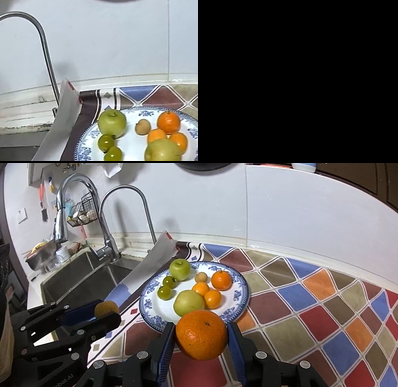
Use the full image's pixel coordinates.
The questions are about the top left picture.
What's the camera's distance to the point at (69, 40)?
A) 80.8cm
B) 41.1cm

B) 41.1cm

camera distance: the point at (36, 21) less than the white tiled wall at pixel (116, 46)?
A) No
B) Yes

B) Yes

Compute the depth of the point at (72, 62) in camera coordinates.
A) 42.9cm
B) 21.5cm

A) 42.9cm

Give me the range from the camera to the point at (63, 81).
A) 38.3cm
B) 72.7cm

A) 38.3cm

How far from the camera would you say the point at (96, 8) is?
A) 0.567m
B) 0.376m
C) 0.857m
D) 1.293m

B) 0.376m

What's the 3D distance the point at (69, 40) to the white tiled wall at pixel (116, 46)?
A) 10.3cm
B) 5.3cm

A) 10.3cm

